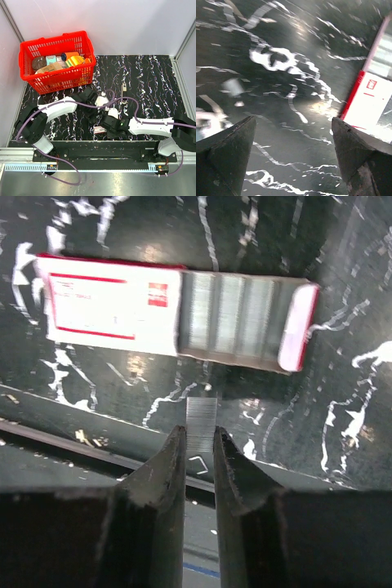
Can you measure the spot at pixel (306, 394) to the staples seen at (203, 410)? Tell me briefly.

About 5.8 cm.

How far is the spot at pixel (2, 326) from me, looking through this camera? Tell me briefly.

Estimated at 17.7 cm.

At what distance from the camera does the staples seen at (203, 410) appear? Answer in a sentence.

I'd estimate 13.4 cm.

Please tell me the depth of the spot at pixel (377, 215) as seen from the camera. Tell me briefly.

Maybe 12.1 cm.

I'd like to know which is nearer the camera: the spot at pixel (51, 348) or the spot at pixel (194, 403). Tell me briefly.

The spot at pixel (194, 403), I think.

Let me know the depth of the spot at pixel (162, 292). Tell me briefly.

Close to 14.0 cm.

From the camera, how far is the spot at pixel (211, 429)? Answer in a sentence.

It's 13.9 cm away.

